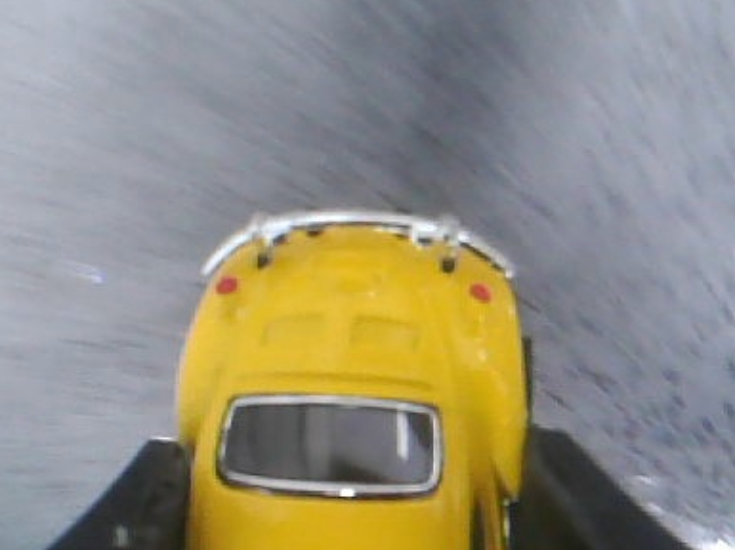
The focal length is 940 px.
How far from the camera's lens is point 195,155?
0.220m

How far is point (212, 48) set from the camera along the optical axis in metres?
0.217

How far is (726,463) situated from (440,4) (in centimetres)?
11.2

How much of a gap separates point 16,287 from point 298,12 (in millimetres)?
98

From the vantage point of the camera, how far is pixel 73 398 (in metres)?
0.232

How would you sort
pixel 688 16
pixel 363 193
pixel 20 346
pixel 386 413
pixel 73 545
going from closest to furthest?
pixel 73 545
pixel 386 413
pixel 688 16
pixel 363 193
pixel 20 346

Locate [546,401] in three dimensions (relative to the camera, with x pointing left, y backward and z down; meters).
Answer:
(-0.038, -0.201, 0.027)

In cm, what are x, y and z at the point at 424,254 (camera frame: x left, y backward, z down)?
(-0.7, -11.8, -0.3)

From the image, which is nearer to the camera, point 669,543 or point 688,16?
point 669,543

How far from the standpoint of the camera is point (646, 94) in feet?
0.629

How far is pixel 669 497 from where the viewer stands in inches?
7.68

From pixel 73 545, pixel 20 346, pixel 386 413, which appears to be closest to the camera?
pixel 73 545

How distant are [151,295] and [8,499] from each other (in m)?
0.067

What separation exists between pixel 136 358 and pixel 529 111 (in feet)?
0.357

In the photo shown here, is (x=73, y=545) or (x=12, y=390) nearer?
(x=73, y=545)

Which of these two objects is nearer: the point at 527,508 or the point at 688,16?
the point at 527,508

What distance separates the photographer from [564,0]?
0.639 ft

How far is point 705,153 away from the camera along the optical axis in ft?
0.622

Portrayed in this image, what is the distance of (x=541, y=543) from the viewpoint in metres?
0.095

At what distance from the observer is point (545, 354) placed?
20.0cm

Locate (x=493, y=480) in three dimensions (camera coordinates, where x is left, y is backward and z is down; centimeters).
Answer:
(-1.5, -11.0, 2.4)

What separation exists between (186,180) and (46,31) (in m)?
0.051

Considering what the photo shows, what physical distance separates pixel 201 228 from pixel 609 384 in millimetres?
99
